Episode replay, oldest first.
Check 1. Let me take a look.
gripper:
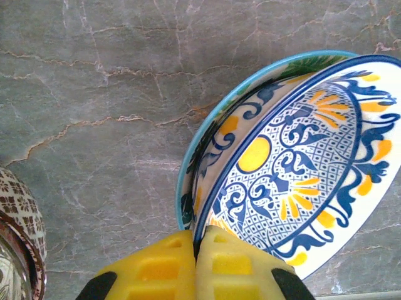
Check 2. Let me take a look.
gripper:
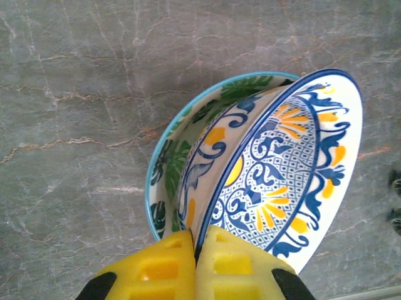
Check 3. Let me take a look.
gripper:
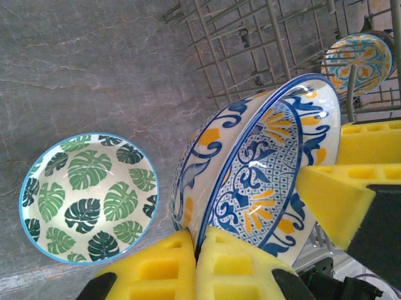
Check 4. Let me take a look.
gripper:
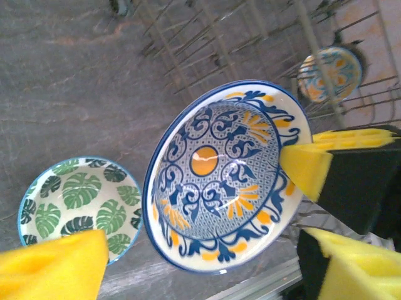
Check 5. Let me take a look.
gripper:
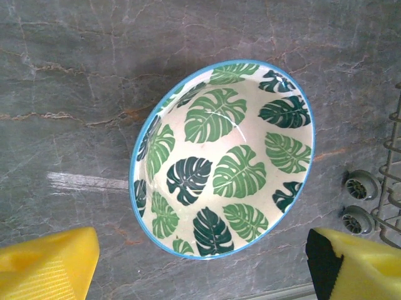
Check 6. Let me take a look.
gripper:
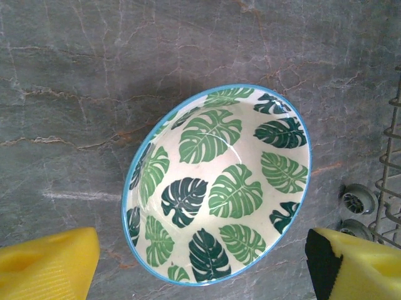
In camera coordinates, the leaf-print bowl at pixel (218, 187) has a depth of 7.5 inches.
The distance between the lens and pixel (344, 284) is 2.7 inches.
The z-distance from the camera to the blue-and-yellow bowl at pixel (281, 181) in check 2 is 6.3 inches.
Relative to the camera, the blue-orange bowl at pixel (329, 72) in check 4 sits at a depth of 21.3 inches.
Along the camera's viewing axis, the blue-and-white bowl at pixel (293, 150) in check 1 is 5.6 inches out.
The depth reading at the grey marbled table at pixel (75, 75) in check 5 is 5.5 inches.
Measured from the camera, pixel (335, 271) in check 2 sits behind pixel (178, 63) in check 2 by 5.1 inches.
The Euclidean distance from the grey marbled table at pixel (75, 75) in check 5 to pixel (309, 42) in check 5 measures 7.1 inches.
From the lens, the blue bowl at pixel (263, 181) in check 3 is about 6.8 inches away.
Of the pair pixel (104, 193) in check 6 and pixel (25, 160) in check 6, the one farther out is pixel (104, 193) in check 6.
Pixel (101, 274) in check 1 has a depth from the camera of 2.4 inches.
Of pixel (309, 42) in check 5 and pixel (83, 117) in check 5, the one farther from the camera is pixel (309, 42) in check 5.
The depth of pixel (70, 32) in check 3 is 10.3 inches.
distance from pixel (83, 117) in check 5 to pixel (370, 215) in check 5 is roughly 12.7 inches
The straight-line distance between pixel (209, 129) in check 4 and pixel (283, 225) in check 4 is 3.4 inches.
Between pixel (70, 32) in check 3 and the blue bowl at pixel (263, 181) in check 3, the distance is 9.9 inches.
